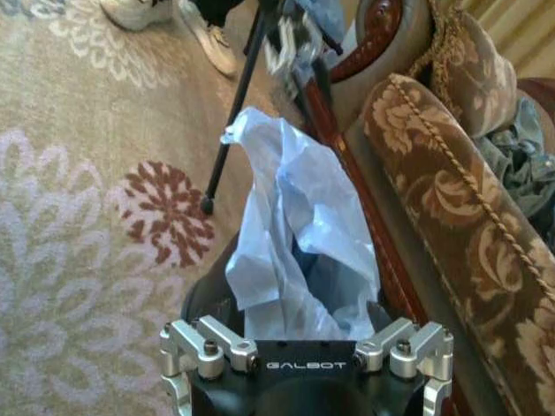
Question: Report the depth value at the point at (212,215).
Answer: ~72.1 cm.

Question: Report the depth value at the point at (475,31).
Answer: ~94.6 cm.

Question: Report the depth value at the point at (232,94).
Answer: ~110.0 cm.

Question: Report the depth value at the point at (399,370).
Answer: ~11.9 cm.

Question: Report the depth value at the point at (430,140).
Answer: ~82.7 cm.

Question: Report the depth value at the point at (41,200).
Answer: ~47.6 cm.

